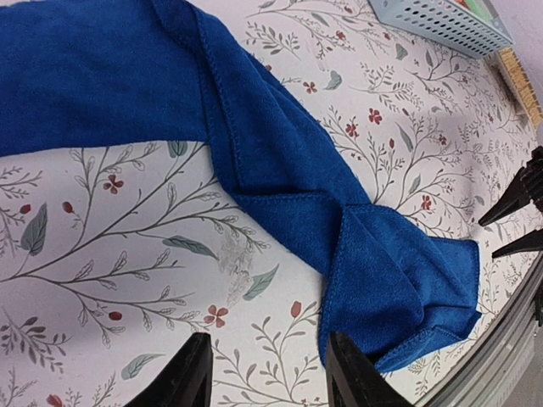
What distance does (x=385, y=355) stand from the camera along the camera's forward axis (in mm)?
174

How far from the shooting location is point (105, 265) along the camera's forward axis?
0.492ft

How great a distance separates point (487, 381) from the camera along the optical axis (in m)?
0.254

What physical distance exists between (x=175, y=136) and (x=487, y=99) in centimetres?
47.5

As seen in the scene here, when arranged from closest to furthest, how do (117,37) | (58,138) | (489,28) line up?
1. (58,138)
2. (117,37)
3. (489,28)

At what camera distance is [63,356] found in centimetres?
12.8

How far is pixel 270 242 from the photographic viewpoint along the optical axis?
0.619ft

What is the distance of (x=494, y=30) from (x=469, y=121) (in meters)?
0.151

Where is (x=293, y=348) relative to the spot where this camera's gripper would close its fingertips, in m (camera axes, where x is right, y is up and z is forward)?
(0.016, -0.050, 0.086)

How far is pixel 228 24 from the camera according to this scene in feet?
0.692

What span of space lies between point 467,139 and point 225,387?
0.376m

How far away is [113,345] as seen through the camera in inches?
5.56

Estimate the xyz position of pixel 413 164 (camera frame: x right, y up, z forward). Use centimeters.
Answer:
(13.9, 3.3, 25.3)

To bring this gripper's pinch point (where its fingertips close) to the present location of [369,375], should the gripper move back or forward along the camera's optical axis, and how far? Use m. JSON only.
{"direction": "back", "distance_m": 0.029}

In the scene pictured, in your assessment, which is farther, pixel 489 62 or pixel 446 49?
pixel 489 62

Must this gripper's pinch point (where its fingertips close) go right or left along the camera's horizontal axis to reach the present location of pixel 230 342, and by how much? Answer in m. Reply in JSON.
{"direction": "left", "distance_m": 0.025}

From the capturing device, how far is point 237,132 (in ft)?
0.601

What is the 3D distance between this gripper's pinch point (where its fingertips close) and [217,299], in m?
0.083

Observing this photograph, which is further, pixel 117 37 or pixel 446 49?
pixel 446 49

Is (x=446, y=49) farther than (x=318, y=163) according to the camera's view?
Yes

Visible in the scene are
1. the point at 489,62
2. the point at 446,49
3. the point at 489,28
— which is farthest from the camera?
the point at 489,62

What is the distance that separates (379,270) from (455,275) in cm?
12.5

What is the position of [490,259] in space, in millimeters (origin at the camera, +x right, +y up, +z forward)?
(278, -76, 283)

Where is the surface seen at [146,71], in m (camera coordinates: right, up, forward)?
(-0.084, 0.088, 0.174)

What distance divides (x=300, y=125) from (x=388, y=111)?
122mm

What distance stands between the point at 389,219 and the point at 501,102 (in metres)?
0.431

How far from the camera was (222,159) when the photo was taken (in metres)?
0.183
